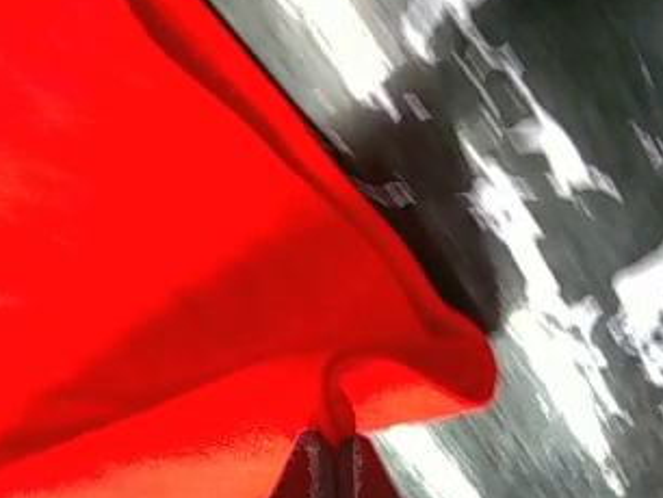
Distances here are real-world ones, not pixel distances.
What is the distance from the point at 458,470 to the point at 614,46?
0.440ft

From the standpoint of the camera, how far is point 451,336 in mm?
197

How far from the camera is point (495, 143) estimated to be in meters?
0.163

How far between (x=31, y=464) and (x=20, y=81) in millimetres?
135

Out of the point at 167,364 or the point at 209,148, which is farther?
the point at 167,364

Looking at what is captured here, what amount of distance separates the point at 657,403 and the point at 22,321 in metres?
0.163

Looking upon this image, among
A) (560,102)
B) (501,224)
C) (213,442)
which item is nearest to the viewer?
(560,102)

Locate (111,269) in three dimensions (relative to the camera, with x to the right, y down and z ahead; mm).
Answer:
(-53, 5, 205)

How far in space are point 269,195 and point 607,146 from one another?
6.9 centimetres

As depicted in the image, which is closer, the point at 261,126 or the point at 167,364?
the point at 261,126

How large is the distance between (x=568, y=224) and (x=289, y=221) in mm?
58

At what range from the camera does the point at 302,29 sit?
15.6 cm

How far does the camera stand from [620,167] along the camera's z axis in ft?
0.527

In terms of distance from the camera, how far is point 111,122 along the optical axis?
17.6 cm

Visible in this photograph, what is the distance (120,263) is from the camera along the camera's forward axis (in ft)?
0.667

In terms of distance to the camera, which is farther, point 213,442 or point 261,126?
point 213,442

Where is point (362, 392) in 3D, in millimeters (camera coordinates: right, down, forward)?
(7, 34, 199)

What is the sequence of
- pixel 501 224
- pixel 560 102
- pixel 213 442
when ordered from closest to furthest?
pixel 560 102 → pixel 501 224 → pixel 213 442

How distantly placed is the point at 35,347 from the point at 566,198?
146mm

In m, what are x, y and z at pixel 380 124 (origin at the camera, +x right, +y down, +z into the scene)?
(0.009, -0.023, 0.166)

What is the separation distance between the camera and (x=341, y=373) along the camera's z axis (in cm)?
20.0

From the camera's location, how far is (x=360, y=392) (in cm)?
19.9

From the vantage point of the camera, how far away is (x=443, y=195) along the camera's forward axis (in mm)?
173
